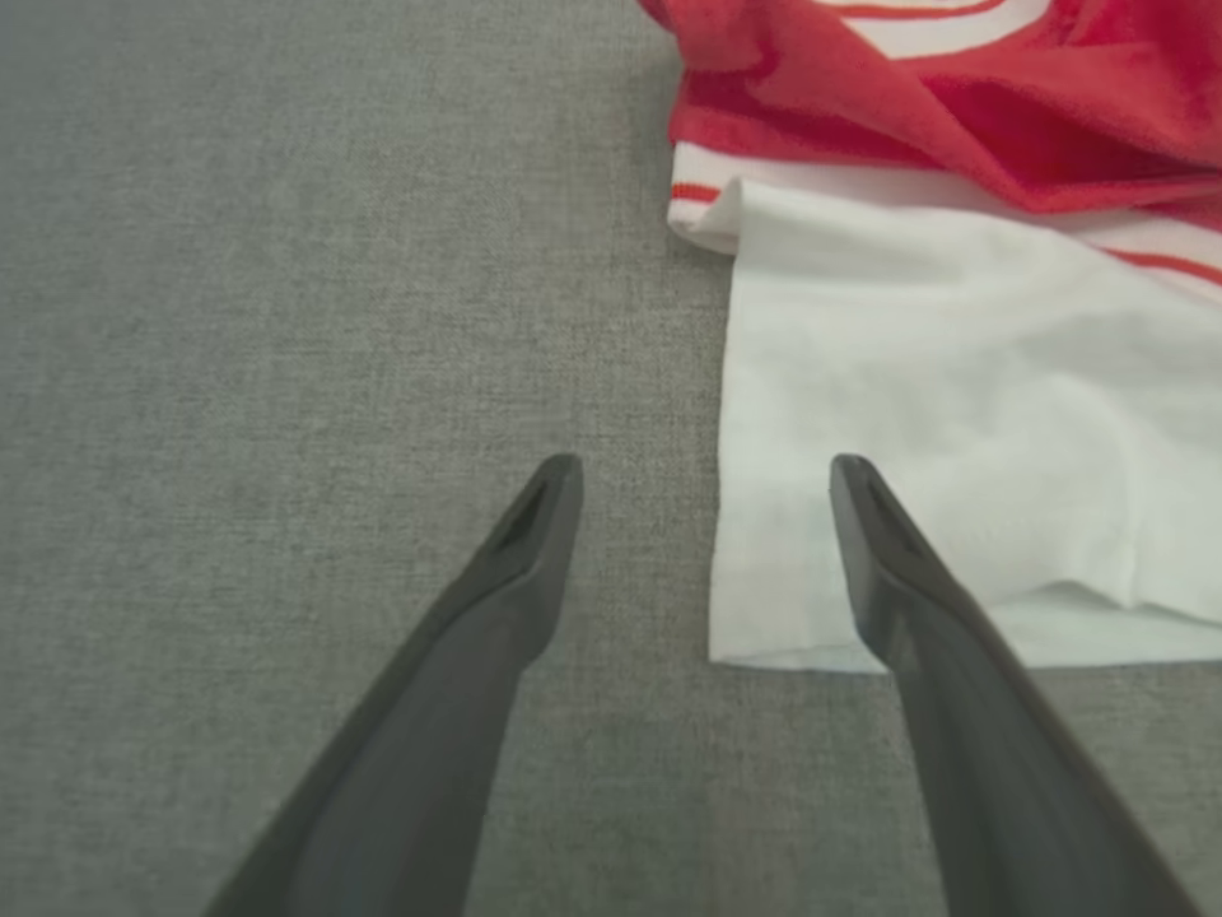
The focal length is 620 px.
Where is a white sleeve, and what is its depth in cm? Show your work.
Location: (1045, 420)
Opposite edges: (1045, 667), (1064, 236)
Size in pixels = √((1064 − 1045)² + (667 − 236)²) = 431 px
Actual size ≈ 8.0 cm
Distance = focal length × actual size ÷ size in pixels = 620 × 8.0 ÷ 431 = 11.5 cm
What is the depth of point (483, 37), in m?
0.162
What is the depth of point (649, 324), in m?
0.130
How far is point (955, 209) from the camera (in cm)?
12.1
